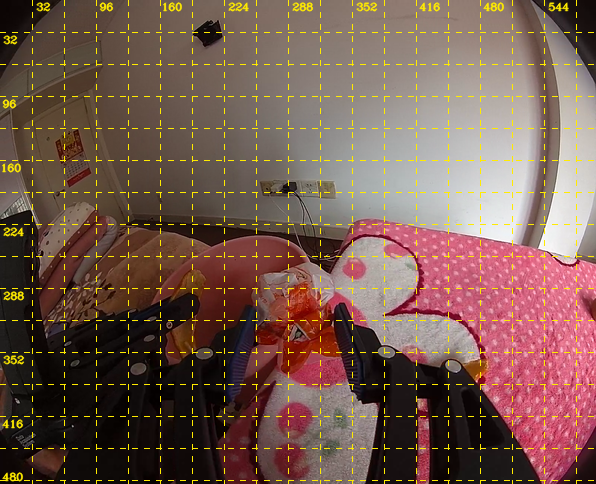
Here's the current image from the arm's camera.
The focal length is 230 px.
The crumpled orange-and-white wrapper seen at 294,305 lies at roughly 11.8 centimeters from the camera.
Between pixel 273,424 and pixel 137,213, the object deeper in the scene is pixel 137,213.
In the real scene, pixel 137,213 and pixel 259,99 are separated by 234.7 centimeters, point to point.
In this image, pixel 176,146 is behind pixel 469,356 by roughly 119.5 centimeters.
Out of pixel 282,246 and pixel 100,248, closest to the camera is pixel 282,246.
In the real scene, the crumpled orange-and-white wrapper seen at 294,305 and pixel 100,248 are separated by 62.2 centimeters, point to point.
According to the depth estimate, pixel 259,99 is 90.2 centimeters from the camera.
